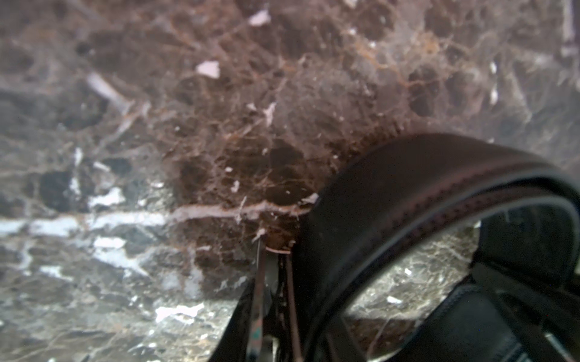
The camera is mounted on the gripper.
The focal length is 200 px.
Looking at this photo, what's the depth of the spot at pixel (x=114, y=245)? Answer in cm. 7.3 cm
Looking at this photo, what's the depth of the spot at pixel (x=89, y=224)? Answer in cm. 6.8 cm
Looking at this photo, what's the depth of the spot at pixel (x=281, y=103)? Answer in cm. 6.9 cm
Looking at this photo, what's the depth of the spot at pixel (x=279, y=33)? Answer in cm. 6.2 cm
